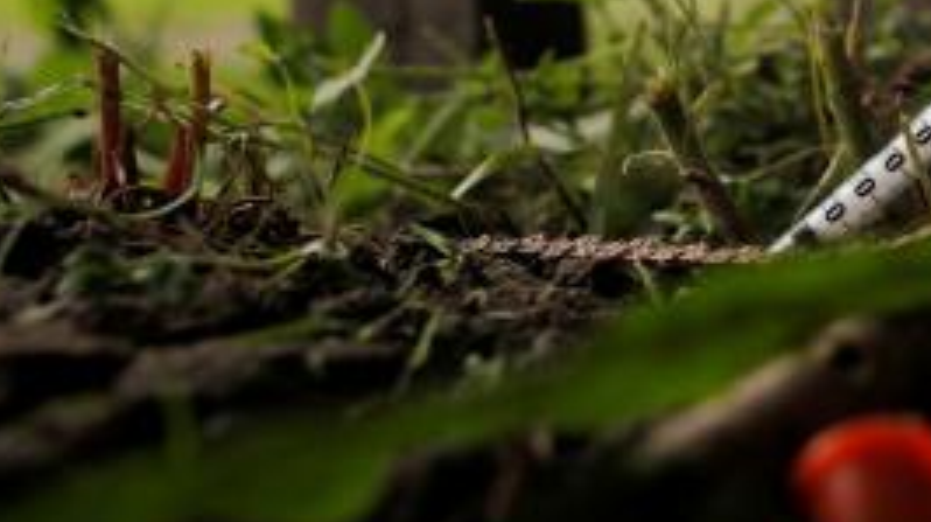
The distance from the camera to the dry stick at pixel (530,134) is 38 centimetres.
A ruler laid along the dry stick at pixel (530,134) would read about 4 centimetres.
